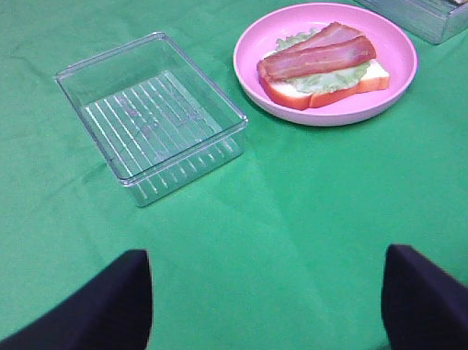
Viewed in portrait after a clockwise quarter-turn, does the sandwich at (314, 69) lie toward the top or bottom? -> bottom
Suppose a fan blew on the bacon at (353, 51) from the side that faces the centre of the picture. Which way would it get pushed, right or left? -> right
